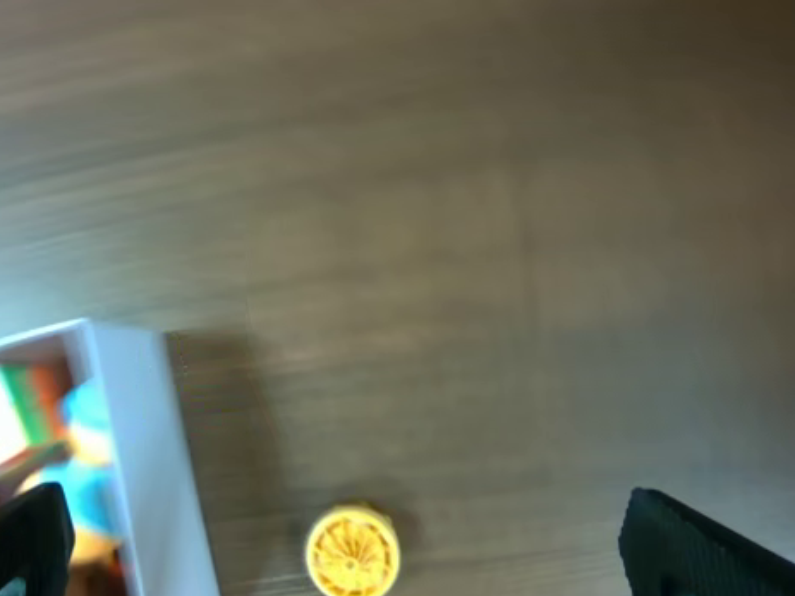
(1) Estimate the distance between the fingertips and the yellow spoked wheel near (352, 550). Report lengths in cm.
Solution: roughly 22.8 centimetres
